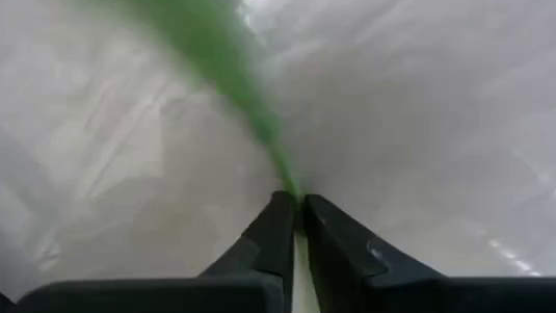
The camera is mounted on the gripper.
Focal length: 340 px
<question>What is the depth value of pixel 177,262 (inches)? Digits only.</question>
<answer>4.8</answer>
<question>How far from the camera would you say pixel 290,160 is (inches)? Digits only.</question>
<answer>4.2</answer>
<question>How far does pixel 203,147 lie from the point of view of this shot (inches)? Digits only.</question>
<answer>4.2</answer>
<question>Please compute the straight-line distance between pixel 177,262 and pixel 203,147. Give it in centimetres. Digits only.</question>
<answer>4.5</answer>
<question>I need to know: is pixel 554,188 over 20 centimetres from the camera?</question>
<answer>no</answer>
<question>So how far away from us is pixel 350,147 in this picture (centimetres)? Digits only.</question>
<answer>10.5</answer>
